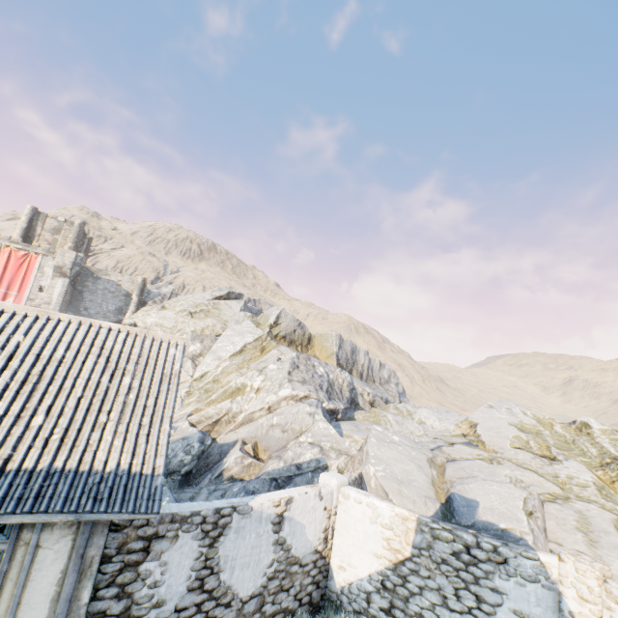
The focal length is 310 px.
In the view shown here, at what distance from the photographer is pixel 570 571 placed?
6559mm

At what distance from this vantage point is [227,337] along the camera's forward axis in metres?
29.7

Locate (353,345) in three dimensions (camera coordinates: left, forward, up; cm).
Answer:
(-481, 3312, -388)

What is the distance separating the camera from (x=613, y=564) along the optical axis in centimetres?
771

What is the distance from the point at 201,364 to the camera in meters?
27.6

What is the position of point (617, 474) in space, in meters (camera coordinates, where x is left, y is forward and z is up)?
(-11.36, 11.38, -6.10)

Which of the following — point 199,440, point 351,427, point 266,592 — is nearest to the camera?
point 266,592

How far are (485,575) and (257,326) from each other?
82.7 ft

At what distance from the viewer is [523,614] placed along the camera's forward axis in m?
6.83

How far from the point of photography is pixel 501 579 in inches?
281

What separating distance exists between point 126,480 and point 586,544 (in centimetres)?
1163

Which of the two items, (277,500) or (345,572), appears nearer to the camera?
(277,500)

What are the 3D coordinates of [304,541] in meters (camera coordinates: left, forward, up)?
(0.12, 8.23, -6.18)

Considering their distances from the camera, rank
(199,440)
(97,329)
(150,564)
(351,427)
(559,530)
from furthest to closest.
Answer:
(351,427)
(199,440)
(559,530)
(97,329)
(150,564)

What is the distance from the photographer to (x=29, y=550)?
4.64 metres

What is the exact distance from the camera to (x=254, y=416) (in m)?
17.8

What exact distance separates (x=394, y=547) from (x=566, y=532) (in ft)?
17.0

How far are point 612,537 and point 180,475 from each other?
1667 centimetres

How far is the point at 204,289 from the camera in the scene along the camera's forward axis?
72625 mm

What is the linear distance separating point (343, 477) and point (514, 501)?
4.82 metres

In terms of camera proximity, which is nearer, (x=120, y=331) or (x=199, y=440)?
(x=120, y=331)

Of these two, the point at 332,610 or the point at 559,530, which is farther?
the point at 559,530

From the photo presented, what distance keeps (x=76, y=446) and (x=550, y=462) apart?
16.0 meters
